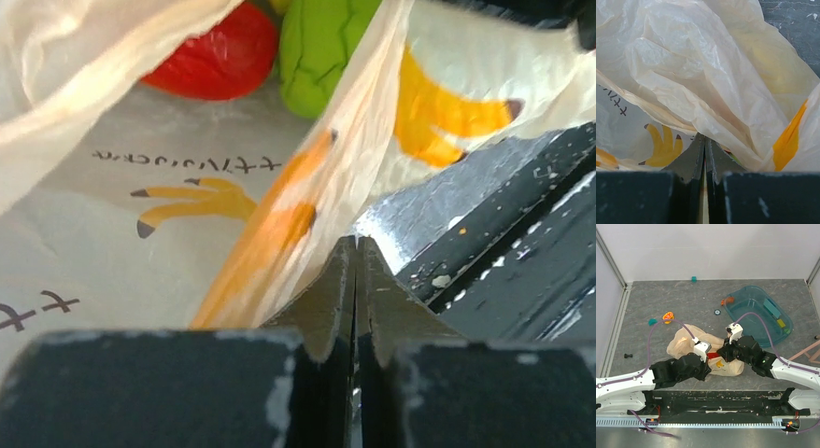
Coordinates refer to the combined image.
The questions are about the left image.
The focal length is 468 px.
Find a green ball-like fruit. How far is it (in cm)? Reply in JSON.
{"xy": [325, 39], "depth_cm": 19.5}
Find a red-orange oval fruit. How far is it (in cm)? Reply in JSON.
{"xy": [212, 50], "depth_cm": 19.4}
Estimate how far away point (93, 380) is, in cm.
3.1
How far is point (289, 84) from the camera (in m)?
0.211
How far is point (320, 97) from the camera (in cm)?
20.4
